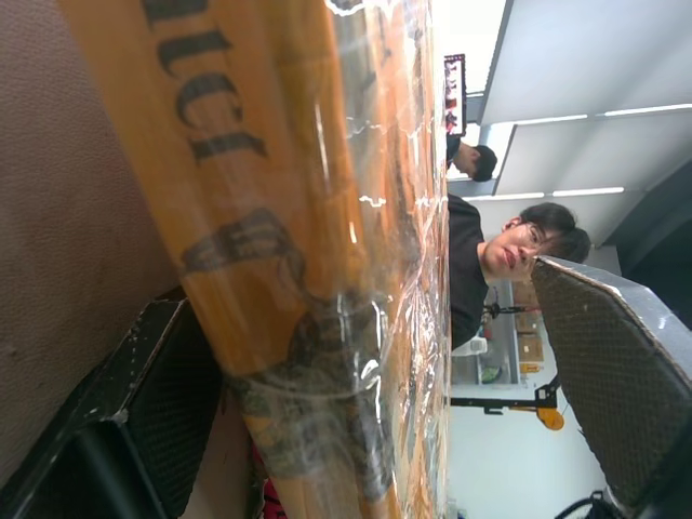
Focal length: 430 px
The photo places the spot at pixel column 599, row 375 at a depth of 7.3 centimetres.
Of the two, the spot at pixel column 306, row 441 and the spot at pixel column 546, row 238, the one nearest the camera is the spot at pixel column 306, row 441.
The spot at pixel column 25, row 119 is at a depth of 6.4 centimetres.
In the real scene, the spot at pixel column 612, row 309 and the spot at pixel column 306, row 441 are separated by 5.4 centimetres, point to point.
Looking through the camera, the spot at pixel column 110, row 225 is about 7.5 centimetres away.
The distance from the spot at pixel column 599, row 375 to the spot at pixel column 546, row 238 is 105.2 centimetres.
